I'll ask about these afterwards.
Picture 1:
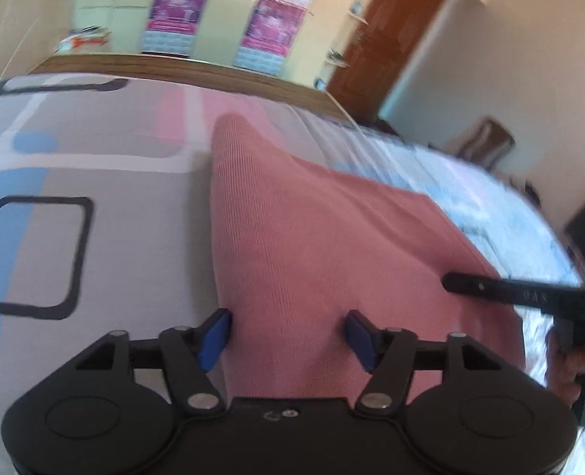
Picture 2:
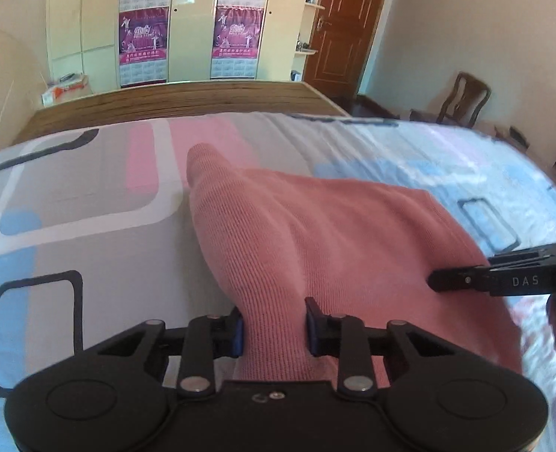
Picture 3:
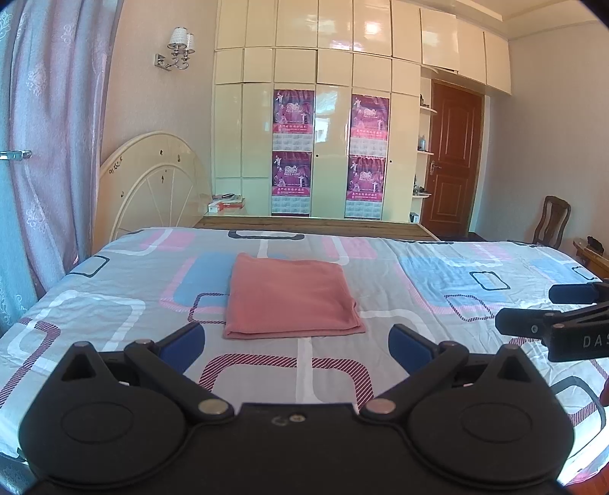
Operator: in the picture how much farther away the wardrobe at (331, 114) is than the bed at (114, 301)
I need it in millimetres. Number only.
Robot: 1941
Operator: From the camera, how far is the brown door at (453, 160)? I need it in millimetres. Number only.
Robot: 2979
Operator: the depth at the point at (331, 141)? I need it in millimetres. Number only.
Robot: 2552
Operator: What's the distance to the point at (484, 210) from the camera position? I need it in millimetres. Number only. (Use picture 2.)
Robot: 355
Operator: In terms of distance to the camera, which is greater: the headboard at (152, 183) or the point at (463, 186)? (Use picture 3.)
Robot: point at (463, 186)
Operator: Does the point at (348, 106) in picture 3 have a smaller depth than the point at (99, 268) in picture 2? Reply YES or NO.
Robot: NO.
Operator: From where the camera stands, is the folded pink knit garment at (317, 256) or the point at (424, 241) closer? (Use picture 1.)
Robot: folded pink knit garment at (317, 256)
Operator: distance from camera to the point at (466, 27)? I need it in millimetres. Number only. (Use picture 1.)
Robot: 1992
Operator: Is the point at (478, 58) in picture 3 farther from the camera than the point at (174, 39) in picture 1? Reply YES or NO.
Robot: YES.
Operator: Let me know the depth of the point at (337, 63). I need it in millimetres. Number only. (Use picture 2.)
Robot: 2676
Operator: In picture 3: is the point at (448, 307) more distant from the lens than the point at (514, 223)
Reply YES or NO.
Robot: NO.
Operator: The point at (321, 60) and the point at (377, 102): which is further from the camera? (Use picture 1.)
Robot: point at (377, 102)
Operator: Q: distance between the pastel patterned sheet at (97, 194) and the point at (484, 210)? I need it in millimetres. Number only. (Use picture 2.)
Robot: 536
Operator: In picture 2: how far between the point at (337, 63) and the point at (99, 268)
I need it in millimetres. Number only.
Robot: 3211
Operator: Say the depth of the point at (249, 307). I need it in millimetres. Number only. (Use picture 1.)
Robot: 143
